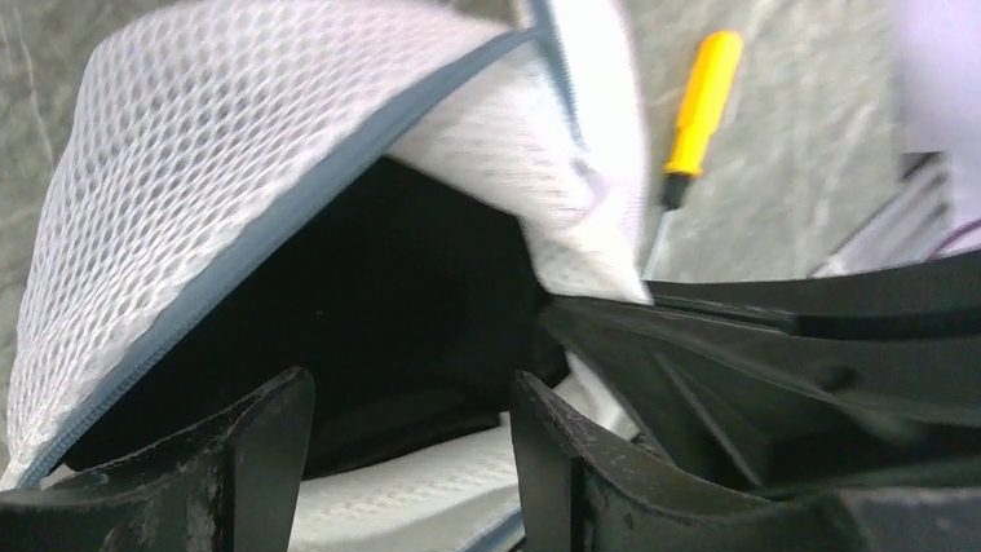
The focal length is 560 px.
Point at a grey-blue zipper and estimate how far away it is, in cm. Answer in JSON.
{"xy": [394, 119], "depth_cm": 10.3}
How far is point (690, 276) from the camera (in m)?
0.343
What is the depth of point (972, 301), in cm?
11.9
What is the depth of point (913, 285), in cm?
13.1
